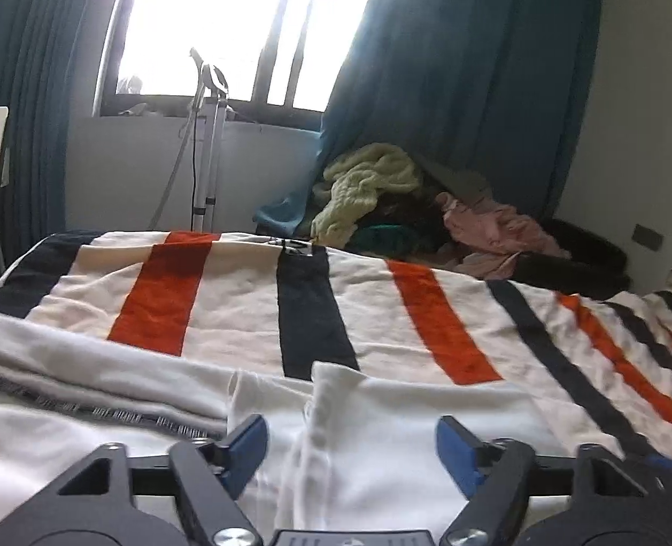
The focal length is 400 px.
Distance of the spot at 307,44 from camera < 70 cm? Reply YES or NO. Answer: NO
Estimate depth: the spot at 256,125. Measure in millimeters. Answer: 1690 mm
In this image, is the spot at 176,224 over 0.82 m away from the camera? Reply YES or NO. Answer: YES
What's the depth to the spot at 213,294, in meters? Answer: 0.535 m
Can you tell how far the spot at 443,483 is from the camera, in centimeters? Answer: 25.4 cm
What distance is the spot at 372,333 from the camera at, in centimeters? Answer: 53.5 cm
